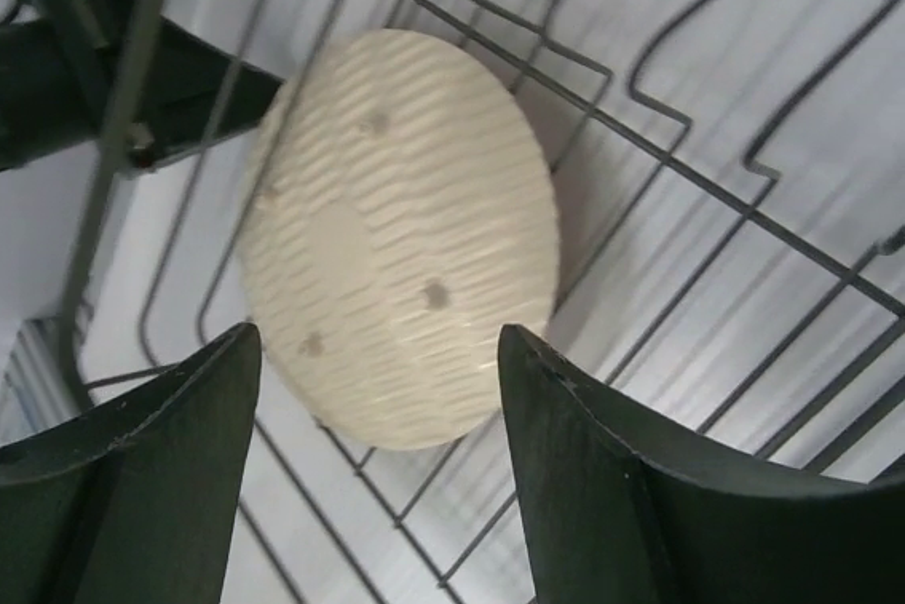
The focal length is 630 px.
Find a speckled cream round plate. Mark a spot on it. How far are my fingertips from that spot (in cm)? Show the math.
Where the fingertips would meet: pixel (378, 335), depth ≈ 14.9 cm
Speckled cream round plate: pixel (399, 237), depth ≈ 24.5 cm
Ahead = object depth − fingertip depth = 24.5 − 14.9 = 9.6 cm
Right of the fingertips ≈ 0.6 cm
Down from the fingertips ≈ -2.5 cm
Total distance = √(ahead² + right² + down²) = √(9.6² + 0.6² + (-2.5)²) = 9.9 cm
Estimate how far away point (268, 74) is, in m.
0.319
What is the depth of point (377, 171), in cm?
25.0
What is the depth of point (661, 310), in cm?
22.0
